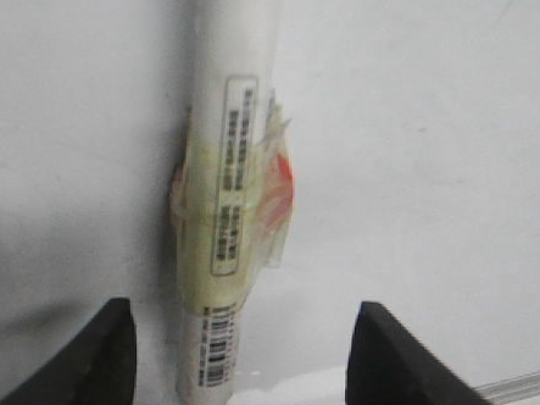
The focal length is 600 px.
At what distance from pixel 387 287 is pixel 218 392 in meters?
0.057

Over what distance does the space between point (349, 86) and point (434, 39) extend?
0.022 meters

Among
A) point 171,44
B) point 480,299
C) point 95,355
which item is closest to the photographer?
point 95,355

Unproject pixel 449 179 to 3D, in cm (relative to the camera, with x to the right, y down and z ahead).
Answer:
(4.7, -0.6, 16.1)

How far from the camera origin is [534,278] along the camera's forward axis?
188mm

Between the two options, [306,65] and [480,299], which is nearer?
[306,65]

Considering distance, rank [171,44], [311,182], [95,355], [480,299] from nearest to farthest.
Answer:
[95,355] → [171,44] → [311,182] → [480,299]

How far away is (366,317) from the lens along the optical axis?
0.106 m

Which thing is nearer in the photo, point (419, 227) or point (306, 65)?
point (306, 65)

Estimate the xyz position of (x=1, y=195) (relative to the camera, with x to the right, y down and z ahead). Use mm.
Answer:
(-59, -1, 131)

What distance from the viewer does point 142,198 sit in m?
0.140

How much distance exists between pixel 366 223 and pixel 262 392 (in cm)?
6.0

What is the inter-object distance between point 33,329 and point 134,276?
2.8cm

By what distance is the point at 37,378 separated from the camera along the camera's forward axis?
8.4 centimetres

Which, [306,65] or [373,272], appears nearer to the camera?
[306,65]

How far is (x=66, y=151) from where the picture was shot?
13.0 cm

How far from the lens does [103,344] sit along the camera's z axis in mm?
92

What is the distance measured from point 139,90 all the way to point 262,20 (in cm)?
4.0

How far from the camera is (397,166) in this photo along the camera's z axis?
0.508 feet

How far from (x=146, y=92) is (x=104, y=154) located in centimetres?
1.7

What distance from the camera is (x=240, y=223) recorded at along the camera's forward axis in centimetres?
12.1

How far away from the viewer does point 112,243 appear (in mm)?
144

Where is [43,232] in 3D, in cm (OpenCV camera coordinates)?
(-5.2, 0.7, 13.7)
